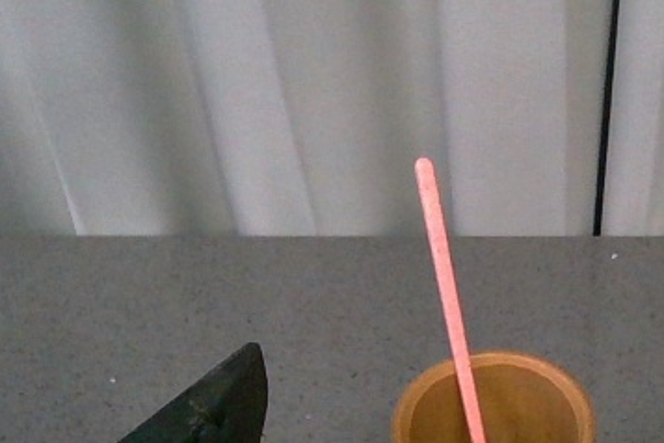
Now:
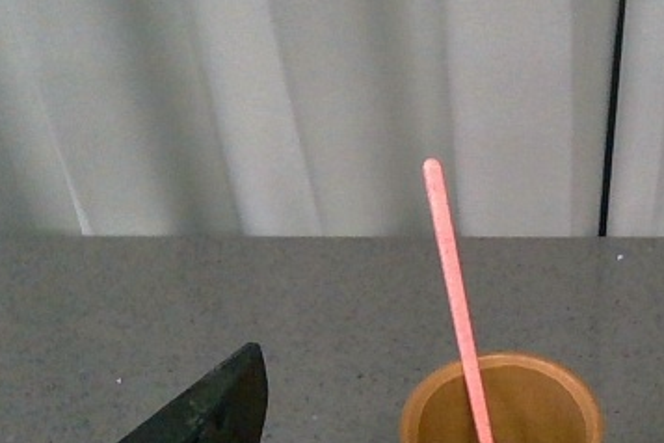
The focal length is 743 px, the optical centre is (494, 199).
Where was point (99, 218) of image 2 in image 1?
[93, 218]
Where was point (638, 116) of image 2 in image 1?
[632, 115]
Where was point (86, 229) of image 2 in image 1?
[80, 229]
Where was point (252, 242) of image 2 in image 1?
[246, 242]
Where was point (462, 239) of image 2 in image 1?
[456, 238]
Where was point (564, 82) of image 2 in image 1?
[558, 82]
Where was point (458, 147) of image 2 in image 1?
[452, 147]
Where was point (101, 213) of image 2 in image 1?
[95, 213]
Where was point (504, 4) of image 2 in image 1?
[498, 4]
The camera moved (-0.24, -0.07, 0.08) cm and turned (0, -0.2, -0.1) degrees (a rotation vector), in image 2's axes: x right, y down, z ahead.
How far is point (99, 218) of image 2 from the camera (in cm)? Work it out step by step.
In image 1: (93, 218)
Lens distortion: small
Corrected for the turn = (93, 218) rotated by (0, 0.2, 0.1) degrees = (96, 217)
Disparity in x = 96 - 99 = -3 px, too small to triangulate
Depth by eye: about 64.5 cm
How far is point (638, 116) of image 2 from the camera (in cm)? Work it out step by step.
In image 1: (632, 115)
Lens distortion: small
Corrected for the turn = (632, 115) rotated by (0, 0.2, 0.1) degrees = (635, 115)
Disparity in x = 635 - 638 = -3 px, too small to triangulate
Depth by eye: about 58.7 cm
